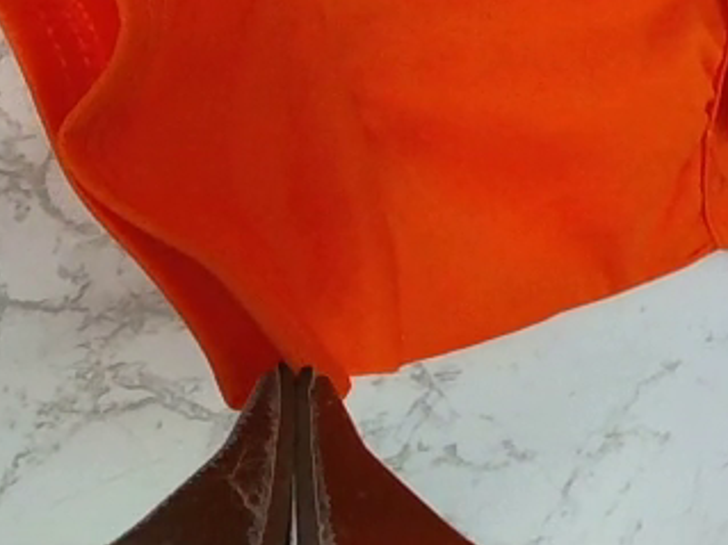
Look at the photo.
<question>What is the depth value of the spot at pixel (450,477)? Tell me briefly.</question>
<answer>Roughly 29.9 cm from the viewpoint.</answer>
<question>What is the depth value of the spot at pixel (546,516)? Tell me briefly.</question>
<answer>Roughly 33.1 cm from the viewpoint.</answer>
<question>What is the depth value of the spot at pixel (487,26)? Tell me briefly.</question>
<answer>Roughly 24.2 cm from the viewpoint.</answer>
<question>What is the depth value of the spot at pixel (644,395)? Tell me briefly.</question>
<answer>Roughly 33.8 cm from the viewpoint.</answer>
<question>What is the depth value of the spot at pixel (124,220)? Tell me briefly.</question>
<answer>Roughly 17.3 cm from the viewpoint.</answer>
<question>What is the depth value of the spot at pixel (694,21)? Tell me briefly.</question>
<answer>Roughly 28.0 cm from the viewpoint.</answer>
